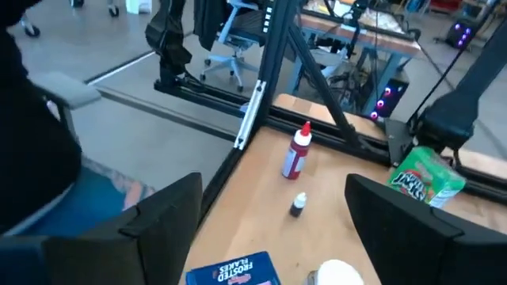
What is the projected distance from the fingertips to the red-capped bottle located at (299, 143) along the approach direction? Tell me briefly.
=> Around 31.0cm forward.
Left or right of the gripper: the blue cereal box located at (247, 270)? Answer in a sentence.
=> I'd say left.
The gripper must shift which way to line up with the green cereal box located at (425, 178), left or right? Tell me briefly.
=> Looks like right.
How far apart sideways are the gripper tips and the red-capped bottle located at (299, 143), and in what direction? Answer in a sentence.
=> My estimate is 7.0cm right.
Along the approach axis only, how far from the fingertips to the blue cereal box located at (247, 270)? Answer in a sentence.
=> The blue cereal box located at (247, 270) is 6.7cm ahead.
In the end effector's frame, what's the up/down move from the current aim to the blue cereal box located at (247, 270)? Answer in a sentence.
=> You need 12.0cm down.
